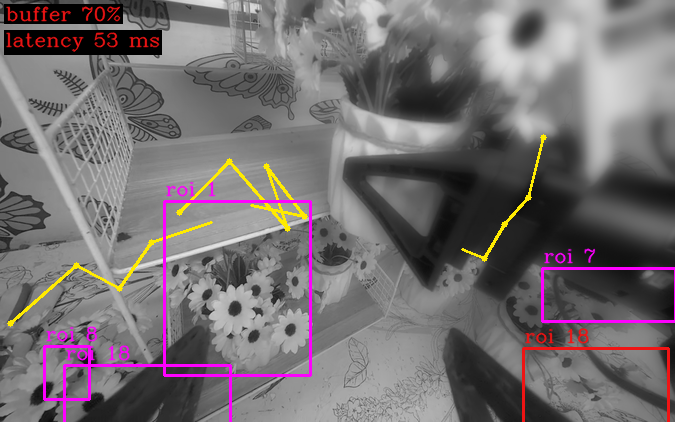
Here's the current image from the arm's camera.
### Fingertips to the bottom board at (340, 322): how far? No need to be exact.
306 mm

